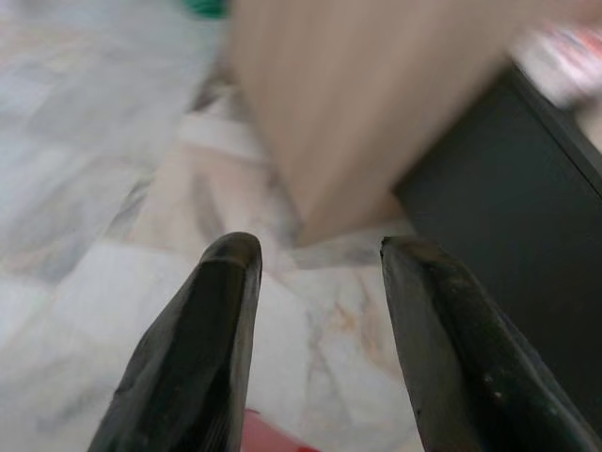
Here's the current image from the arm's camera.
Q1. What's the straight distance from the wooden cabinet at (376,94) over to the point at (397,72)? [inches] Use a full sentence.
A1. The distance from the wooden cabinet at (376,94) to the point at (397,72) is 2.0 in.

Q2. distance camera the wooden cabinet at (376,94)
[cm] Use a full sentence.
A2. The wooden cabinet at (376,94) sits 55.0 cm from the camera.

